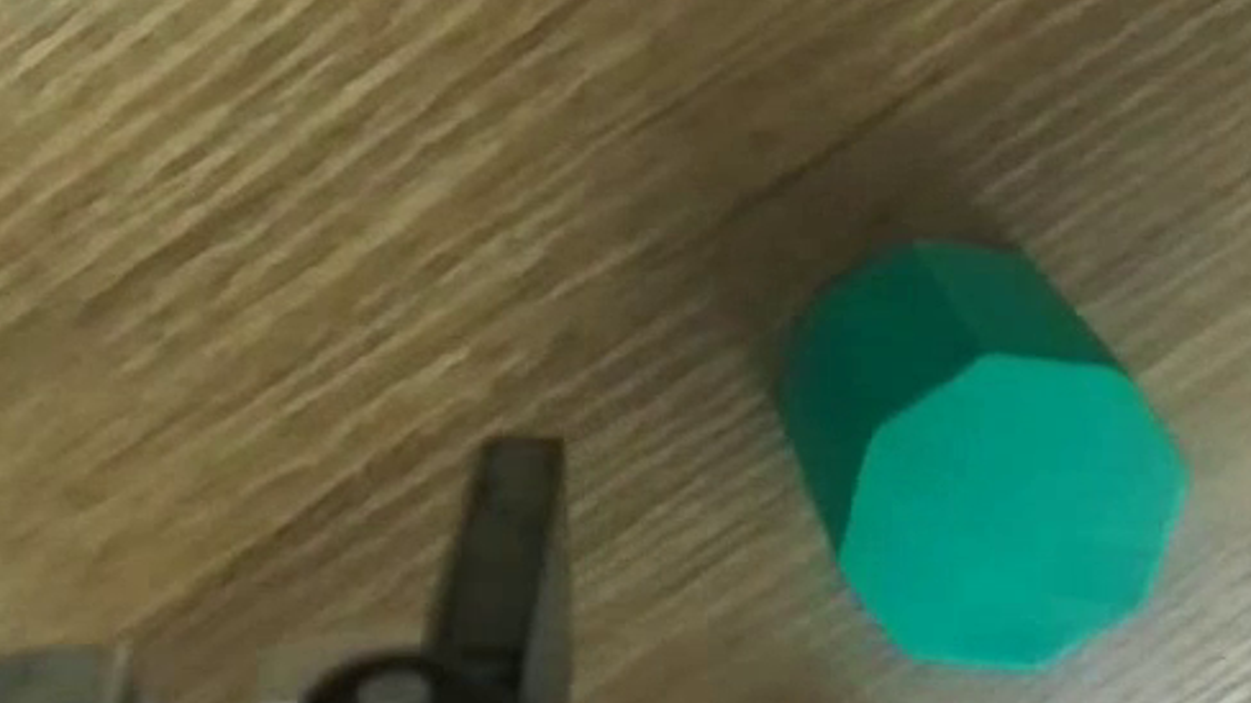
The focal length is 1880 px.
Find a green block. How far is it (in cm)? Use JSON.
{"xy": [983, 445], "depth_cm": 19.7}
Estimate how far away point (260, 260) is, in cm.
22.4
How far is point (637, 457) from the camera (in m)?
0.240
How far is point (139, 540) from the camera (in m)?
0.235
